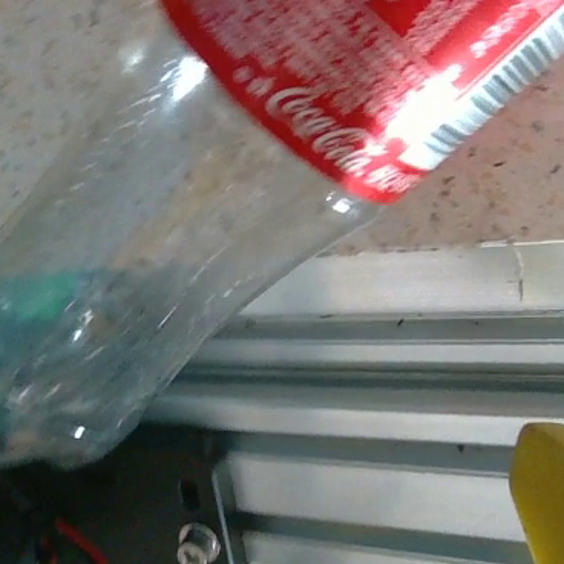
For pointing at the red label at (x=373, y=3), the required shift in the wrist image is up.
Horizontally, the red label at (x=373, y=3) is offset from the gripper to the right.
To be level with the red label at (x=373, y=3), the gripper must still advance 0.02 m.
